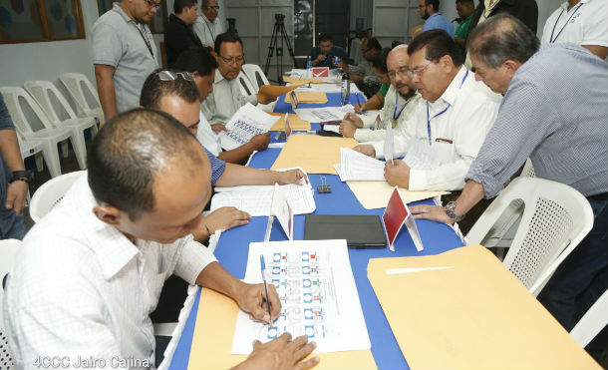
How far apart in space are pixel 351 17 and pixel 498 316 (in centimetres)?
914

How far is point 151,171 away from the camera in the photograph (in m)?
0.63

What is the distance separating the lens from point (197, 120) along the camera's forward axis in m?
1.35

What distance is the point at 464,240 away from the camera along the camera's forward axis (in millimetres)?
1229

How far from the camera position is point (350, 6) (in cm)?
893

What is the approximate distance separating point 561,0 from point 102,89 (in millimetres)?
4453

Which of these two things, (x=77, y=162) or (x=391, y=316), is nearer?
(x=391, y=316)

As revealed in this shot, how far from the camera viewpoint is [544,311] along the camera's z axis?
889 millimetres

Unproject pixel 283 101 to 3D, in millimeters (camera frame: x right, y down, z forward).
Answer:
(-187, -767, 3549)

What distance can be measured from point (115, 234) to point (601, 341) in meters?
2.04

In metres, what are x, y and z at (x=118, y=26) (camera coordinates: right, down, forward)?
(-1.17, -1.00, 2.44)

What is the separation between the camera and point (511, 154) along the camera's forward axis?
1.27 meters

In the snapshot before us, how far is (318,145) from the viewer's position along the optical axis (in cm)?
215

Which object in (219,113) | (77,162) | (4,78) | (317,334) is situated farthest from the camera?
(77,162)

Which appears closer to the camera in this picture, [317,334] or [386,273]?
[317,334]

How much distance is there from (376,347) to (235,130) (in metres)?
1.89

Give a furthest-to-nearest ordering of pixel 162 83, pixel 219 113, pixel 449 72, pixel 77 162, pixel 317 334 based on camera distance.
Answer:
pixel 77 162 > pixel 219 113 > pixel 449 72 > pixel 162 83 > pixel 317 334

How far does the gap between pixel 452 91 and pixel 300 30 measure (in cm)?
776

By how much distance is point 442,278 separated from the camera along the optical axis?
1014 millimetres

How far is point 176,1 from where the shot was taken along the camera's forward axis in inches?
152

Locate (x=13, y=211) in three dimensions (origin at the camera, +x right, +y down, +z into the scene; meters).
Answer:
(-1.16, 0.11, 1.54)

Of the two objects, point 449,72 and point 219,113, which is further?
point 219,113

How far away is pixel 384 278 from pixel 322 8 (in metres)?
8.96
